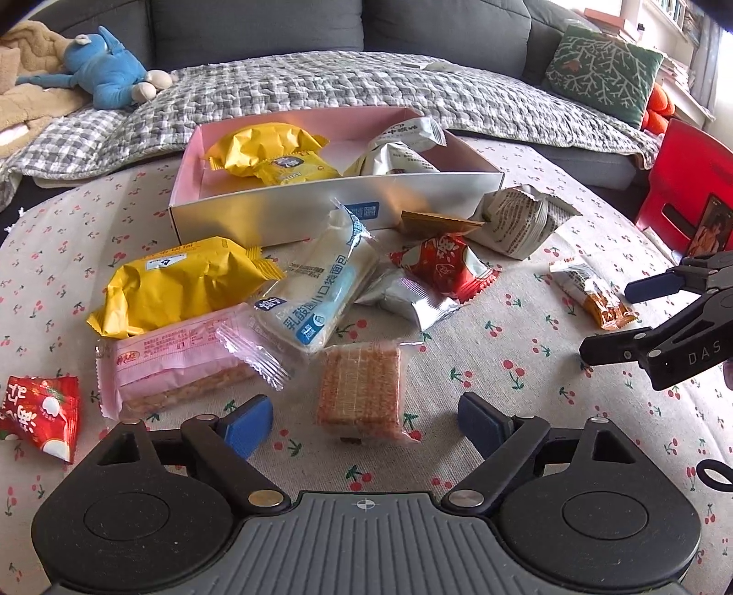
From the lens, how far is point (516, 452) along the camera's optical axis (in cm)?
7.5

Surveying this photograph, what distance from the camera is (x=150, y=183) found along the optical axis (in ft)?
0.984

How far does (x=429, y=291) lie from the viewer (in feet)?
0.603

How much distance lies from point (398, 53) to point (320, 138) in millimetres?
731

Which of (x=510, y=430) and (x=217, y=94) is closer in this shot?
(x=510, y=430)

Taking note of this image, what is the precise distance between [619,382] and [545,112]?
54.4 cm

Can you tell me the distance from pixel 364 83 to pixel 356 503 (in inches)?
19.27

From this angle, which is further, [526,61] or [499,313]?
[526,61]

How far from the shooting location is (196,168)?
0.277 metres

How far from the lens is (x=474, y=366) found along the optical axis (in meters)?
0.176

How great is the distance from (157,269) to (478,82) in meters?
0.580

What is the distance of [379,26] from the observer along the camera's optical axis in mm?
697

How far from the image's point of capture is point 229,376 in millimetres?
157

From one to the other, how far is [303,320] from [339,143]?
0.286m

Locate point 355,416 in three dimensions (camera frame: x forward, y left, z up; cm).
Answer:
(13.4, 0.5, -4.1)

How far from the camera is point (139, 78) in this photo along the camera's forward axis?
16.77 inches

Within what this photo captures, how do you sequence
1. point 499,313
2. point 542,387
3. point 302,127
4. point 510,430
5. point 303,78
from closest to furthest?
point 510,430, point 542,387, point 499,313, point 302,127, point 303,78

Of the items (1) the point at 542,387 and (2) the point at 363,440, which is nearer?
(2) the point at 363,440

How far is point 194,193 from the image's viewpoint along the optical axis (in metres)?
0.259

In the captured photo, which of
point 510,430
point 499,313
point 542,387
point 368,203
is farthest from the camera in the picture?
point 368,203

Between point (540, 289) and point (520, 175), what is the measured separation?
22.3 cm

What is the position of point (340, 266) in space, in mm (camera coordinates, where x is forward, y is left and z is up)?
(186, 14, 27)

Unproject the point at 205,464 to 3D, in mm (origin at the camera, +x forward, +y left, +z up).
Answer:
(72, 40, -37)
